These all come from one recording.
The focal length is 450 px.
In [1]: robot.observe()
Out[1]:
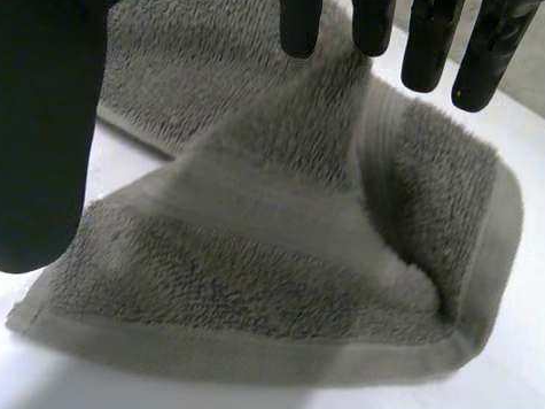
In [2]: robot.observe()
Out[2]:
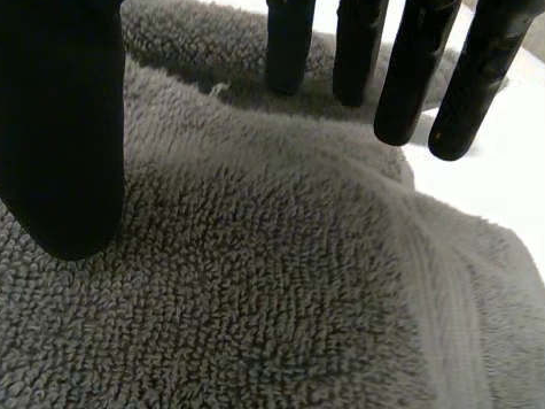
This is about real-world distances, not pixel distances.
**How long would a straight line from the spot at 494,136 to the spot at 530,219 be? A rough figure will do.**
10 cm.

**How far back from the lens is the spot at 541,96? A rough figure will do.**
48 cm.

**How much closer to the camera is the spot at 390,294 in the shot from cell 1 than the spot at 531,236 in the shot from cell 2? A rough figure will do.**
7 cm.

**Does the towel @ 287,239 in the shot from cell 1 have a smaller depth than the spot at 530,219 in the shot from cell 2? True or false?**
True.

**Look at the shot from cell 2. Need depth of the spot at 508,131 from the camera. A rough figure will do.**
38 cm.

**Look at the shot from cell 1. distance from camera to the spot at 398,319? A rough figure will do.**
21 cm.

